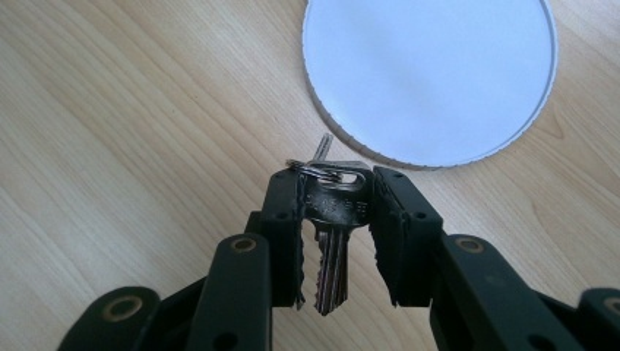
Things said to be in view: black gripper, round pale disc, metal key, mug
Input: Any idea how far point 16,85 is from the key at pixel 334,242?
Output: 25.6 centimetres
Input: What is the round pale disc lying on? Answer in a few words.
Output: A wood-grain surface
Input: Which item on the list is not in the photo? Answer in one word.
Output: Mug
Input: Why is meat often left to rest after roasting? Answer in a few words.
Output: To keep it juicy
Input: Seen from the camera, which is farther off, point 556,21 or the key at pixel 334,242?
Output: point 556,21
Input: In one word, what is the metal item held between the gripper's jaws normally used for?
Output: Unlocking
